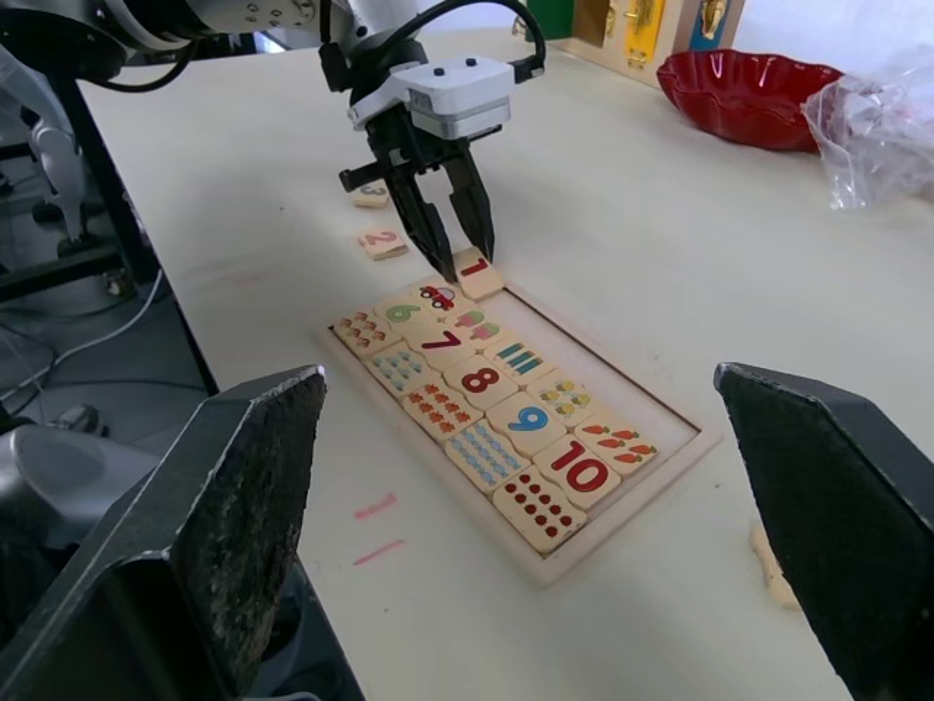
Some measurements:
- the puzzle board camera distance: 27.3 cm
- width across the tile at x=536, y=507: 3.5 cm
- the tile at x=536, y=507 depth (from camera): 25.4 cm
